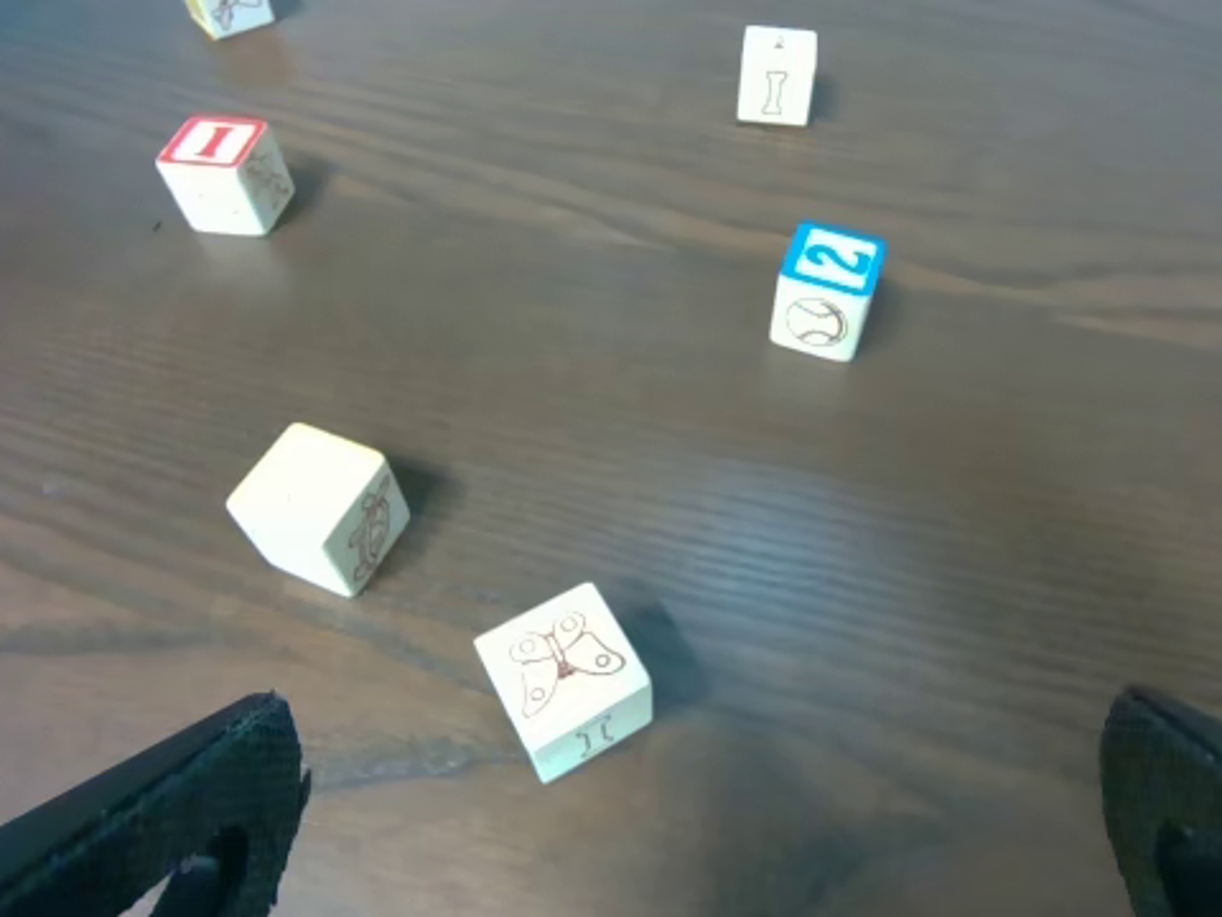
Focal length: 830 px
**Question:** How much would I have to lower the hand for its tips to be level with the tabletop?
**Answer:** 4.2 inches.

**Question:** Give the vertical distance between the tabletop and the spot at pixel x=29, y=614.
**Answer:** 0.0 inches.

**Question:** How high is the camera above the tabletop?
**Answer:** 8.1 inches.

